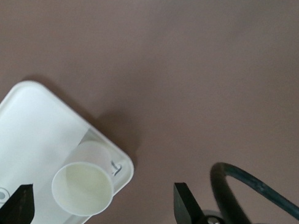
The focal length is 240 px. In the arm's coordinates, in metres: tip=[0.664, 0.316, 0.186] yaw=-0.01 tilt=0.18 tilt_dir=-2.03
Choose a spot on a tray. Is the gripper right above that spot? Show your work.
Tray: pixel (13, 130)
Spot straight below the gripper: (120, 106)
Error right in the picture ≈ -0.161 m
Error up in the picture ≈ -0.038 m
Picture right, in the arm's axes = (cos(yaw), sin(yaw)) = (cos(-0.01), sin(-0.01)) = (1.000, -0.010)
Picture up, in the arm's axes = (-sin(yaw), cos(yaw)) = (0.010, 1.000)
Move = error right × picture right + error up × picture up = -0.161 × (1.000, -0.010) + (-0.038) × (0.010, 1.000) = (-0.161, -0.036) m
New position = tip + move = (0.664, 0.316) + (-0.161, -0.036) = (0.503, 0.280) m
Length of the move = √((-0.161)² + (-0.036)²) = 0.165 m
Lined up (within 0.02 m)? 0.165 ≥ 0.02, so no
